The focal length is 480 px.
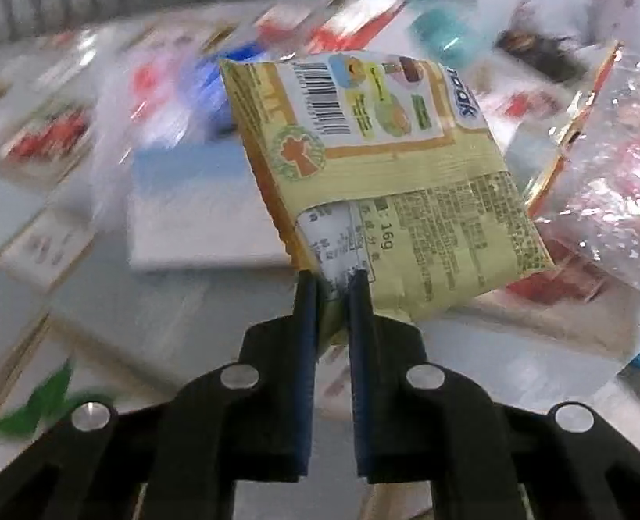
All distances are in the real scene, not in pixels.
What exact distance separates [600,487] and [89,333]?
0.841 feet

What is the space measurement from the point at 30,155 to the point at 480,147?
1.229 feet

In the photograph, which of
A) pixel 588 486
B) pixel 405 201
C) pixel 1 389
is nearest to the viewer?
pixel 588 486

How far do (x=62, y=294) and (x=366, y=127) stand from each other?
0.730 feet

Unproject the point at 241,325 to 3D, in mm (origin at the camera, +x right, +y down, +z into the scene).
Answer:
(-42, 36, 255)

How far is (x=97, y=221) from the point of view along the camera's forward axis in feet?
1.008

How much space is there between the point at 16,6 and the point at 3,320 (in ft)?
7.421

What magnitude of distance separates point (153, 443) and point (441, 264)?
0.090m

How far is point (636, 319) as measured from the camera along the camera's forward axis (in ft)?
0.792

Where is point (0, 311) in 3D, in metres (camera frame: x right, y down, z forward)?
(-0.197, 0.041, 0.250)

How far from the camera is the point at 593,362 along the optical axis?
22.8cm

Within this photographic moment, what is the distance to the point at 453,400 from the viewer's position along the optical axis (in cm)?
7.3

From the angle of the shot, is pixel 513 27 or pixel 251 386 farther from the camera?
pixel 513 27

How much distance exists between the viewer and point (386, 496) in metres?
0.194

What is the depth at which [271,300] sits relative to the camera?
0.266 meters

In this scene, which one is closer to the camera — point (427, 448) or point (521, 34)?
point (427, 448)

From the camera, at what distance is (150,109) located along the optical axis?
29.3 centimetres

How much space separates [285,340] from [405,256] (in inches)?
1.92

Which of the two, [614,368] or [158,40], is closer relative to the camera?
[614,368]

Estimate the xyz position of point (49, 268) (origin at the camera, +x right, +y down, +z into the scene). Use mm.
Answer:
(-174, 13, 277)

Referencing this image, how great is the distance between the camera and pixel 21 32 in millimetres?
1797

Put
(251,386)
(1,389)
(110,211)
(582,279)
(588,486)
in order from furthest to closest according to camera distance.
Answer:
1. (110,211)
2. (582,279)
3. (1,389)
4. (251,386)
5. (588,486)

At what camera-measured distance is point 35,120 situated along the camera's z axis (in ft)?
1.308
